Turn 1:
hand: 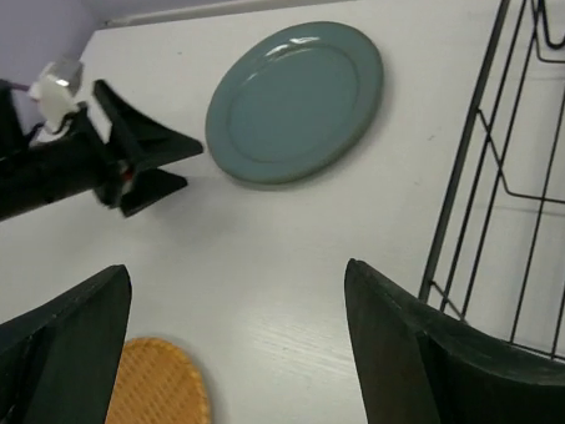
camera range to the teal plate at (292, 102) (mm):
567
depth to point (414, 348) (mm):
89
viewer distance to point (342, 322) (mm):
438
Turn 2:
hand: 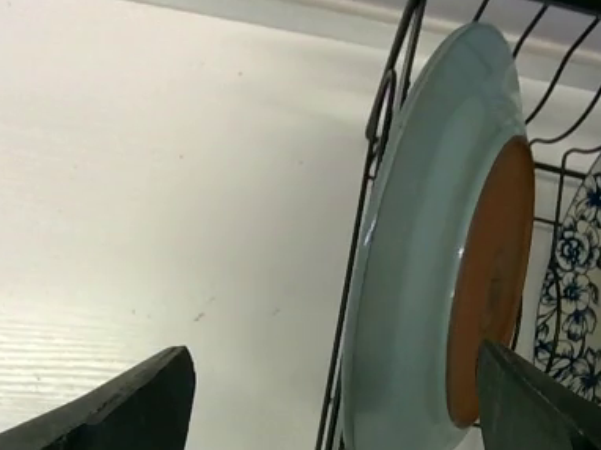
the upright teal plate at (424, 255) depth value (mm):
207
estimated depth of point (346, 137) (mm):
401
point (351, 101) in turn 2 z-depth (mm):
409
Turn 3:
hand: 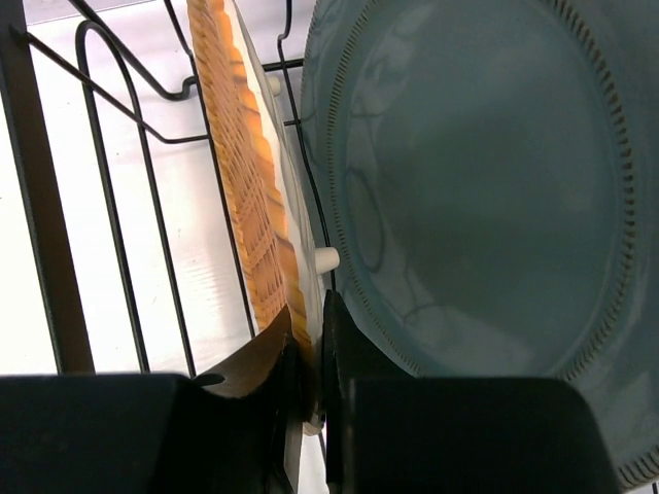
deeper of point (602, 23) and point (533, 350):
point (533, 350)
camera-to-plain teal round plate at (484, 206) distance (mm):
137
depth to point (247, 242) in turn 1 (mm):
518
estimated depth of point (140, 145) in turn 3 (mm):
252
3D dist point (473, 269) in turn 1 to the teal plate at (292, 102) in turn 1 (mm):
274
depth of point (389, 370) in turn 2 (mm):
204
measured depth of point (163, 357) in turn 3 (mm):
247
